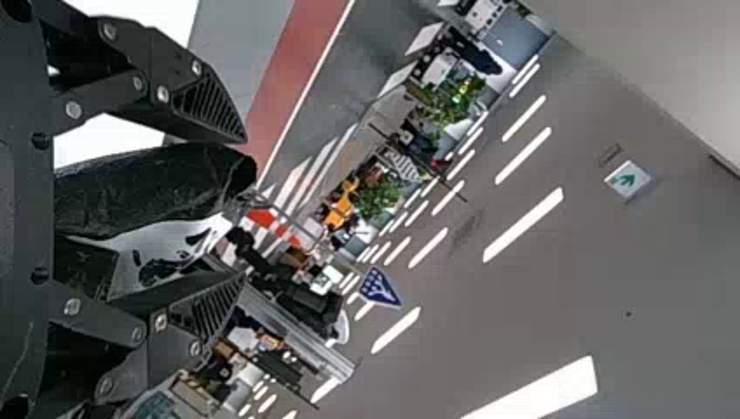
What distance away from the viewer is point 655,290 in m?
2.150

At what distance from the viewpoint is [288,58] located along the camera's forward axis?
2.731m

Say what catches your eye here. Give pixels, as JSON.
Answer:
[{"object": "packet", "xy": [152, 192]}]

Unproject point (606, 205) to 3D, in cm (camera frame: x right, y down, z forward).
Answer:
(202.3, -2.5, 321.6)

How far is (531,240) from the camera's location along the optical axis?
400.2 cm

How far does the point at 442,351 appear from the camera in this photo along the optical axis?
3.985 m

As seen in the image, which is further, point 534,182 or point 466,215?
point 466,215

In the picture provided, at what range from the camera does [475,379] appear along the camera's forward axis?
10.245 ft

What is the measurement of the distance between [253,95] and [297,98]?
880 millimetres

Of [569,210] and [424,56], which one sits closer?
[569,210]

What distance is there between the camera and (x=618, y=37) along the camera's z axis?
5.697ft

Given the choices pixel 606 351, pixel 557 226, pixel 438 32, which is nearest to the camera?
pixel 606 351

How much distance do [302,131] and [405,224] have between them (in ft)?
22.907

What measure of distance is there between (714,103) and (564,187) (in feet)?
8.358

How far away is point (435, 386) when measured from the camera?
3597mm

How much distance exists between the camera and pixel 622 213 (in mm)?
2932

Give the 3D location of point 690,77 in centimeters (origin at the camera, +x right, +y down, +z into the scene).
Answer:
(146.2, -59.7, 171.1)

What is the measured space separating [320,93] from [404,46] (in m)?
2.657
